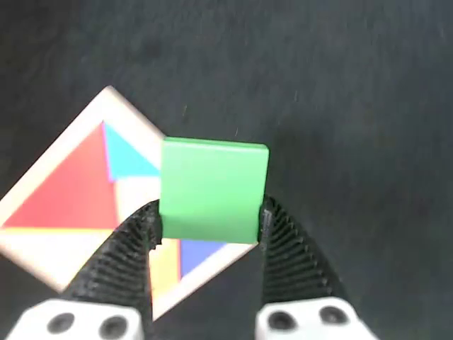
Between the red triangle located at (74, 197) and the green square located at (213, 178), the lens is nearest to the green square.
